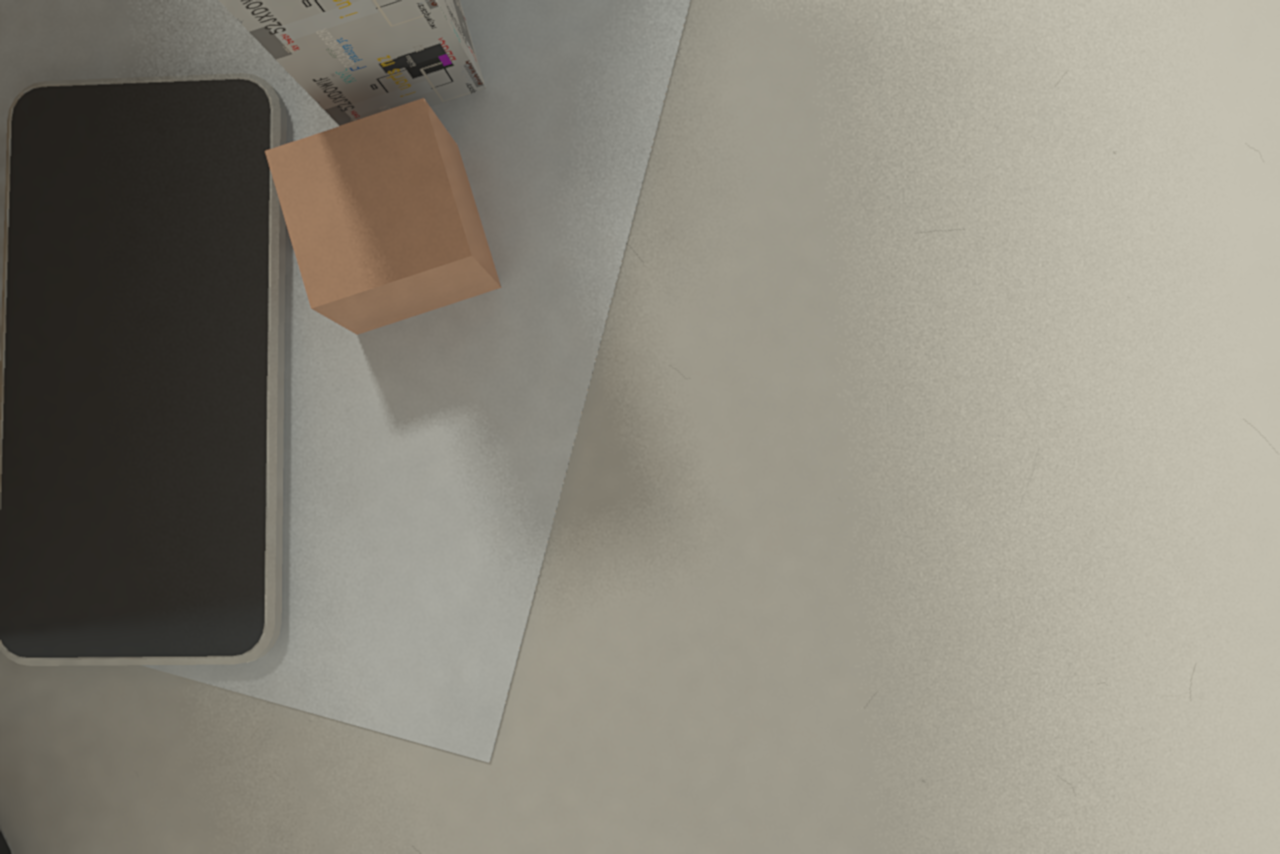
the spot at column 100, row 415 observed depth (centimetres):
36.6
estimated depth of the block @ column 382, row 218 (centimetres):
33.4
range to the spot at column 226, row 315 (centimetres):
36.6
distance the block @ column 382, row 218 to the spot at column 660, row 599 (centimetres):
11.2
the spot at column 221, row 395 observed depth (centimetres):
36.4
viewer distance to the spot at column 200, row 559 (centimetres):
36.0
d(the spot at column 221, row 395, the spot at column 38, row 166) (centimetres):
7.6
